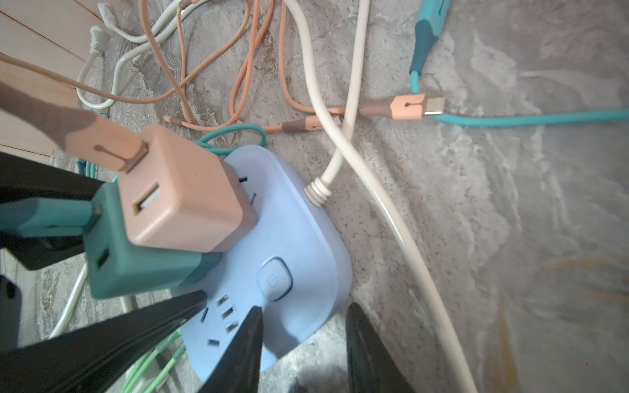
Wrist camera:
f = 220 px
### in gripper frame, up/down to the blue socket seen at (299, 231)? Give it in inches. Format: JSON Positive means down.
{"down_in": -1.1}

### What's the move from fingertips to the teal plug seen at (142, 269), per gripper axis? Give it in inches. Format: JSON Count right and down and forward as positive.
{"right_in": -2.2, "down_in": -1.1, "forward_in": -0.1}

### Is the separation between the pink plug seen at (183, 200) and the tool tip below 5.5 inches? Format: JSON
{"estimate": true}

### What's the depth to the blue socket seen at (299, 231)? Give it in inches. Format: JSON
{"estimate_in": 3.8}

